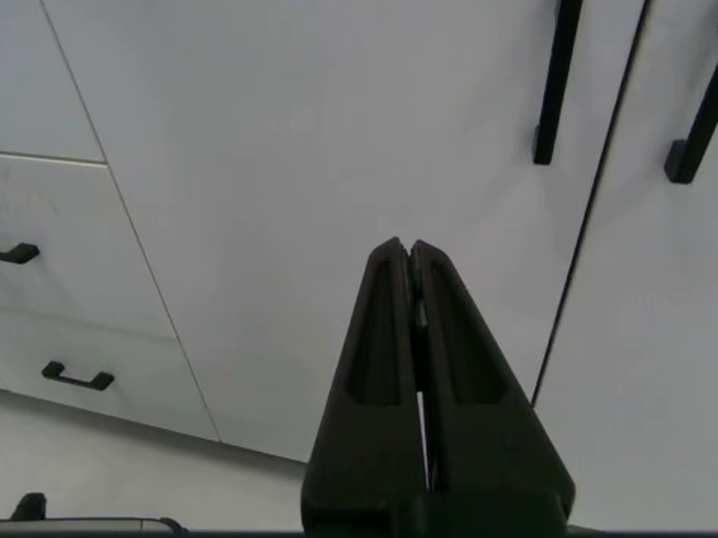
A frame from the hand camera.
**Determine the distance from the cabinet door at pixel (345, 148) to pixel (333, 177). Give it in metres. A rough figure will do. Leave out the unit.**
0.03

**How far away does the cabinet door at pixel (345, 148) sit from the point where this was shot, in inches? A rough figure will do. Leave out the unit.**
15

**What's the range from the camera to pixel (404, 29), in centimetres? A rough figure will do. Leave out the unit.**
31

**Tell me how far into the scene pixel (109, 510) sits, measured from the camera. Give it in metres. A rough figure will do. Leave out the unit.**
0.73

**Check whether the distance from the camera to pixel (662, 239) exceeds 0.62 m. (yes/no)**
no

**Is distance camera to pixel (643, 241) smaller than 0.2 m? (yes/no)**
no

